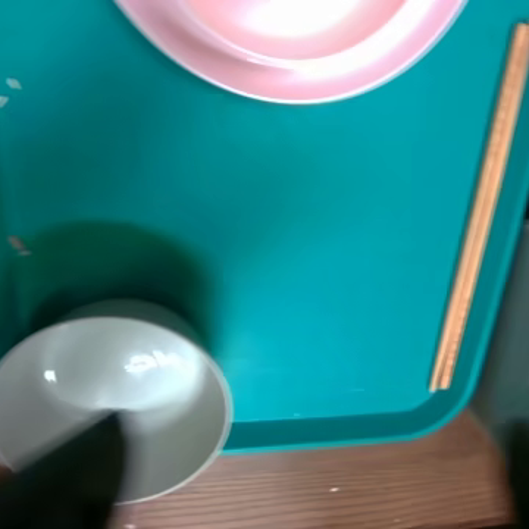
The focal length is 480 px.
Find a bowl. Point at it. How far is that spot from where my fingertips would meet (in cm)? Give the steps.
Where the fingertips would meet: pixel (314, 435), depth ≈ 9.5 cm
Bowl: pixel (119, 360), depth ≈ 27.6 cm
Ahead = object depth - fingertip depth = 27.6 - 9.5 = 18.1 cm
Right of the fingertips ≈ -11.5 cm
Down from the fingertips ≈ 2.1 cm
Distance = sqrt(ahead^2 + right^2 + down^2) = sqrt(18.1^2 + (-11.5)^2 + 2.1^2) = 21.5 cm
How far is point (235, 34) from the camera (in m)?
0.22
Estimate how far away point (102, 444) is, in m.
0.09
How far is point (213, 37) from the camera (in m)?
0.22
